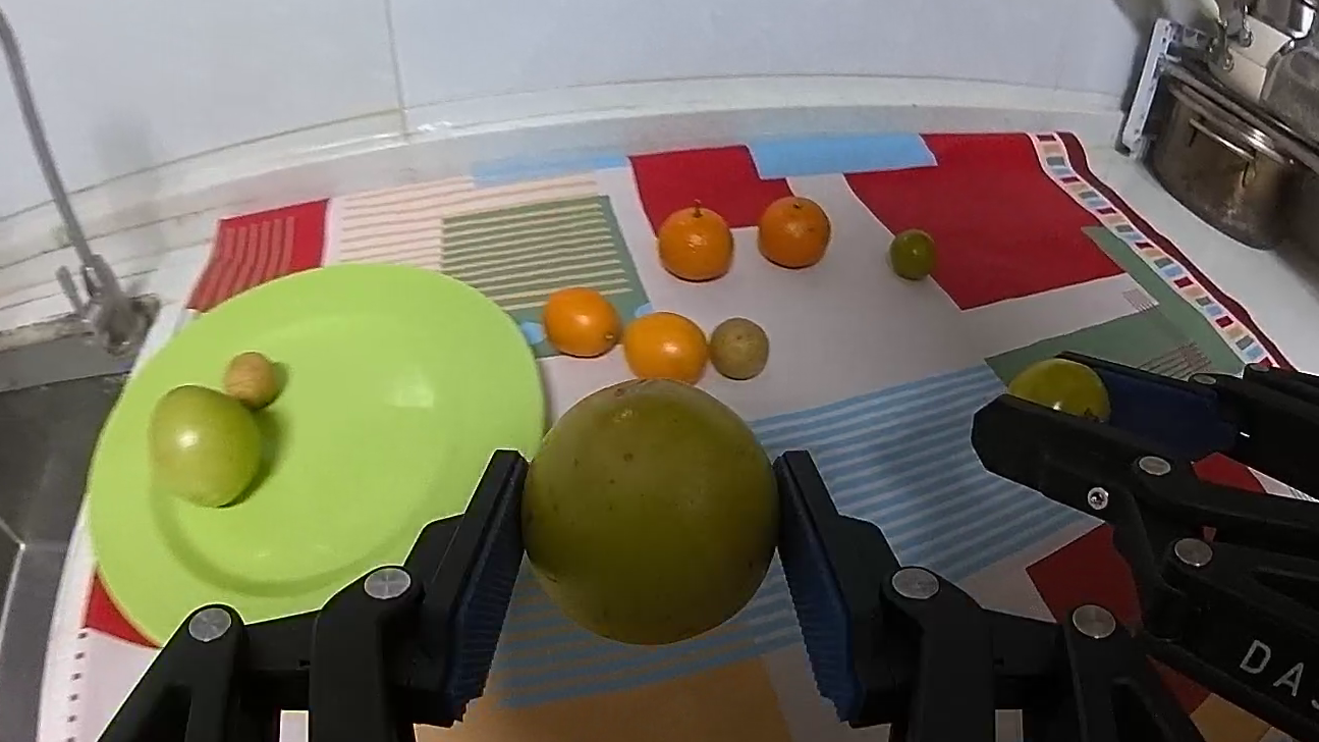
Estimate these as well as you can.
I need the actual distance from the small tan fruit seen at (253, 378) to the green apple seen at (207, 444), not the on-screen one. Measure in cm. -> It comes to 5.5 cm.
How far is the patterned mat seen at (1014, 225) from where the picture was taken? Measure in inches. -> Roughly 15.7 in from the viewpoint.
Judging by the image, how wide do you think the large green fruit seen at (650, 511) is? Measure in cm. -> 4.4 cm
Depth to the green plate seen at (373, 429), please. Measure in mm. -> It's roughly 248 mm from the lens.
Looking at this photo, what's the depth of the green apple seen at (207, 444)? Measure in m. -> 0.191 m.
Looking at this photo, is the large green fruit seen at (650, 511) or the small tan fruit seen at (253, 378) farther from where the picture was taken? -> The farther one is the small tan fruit.
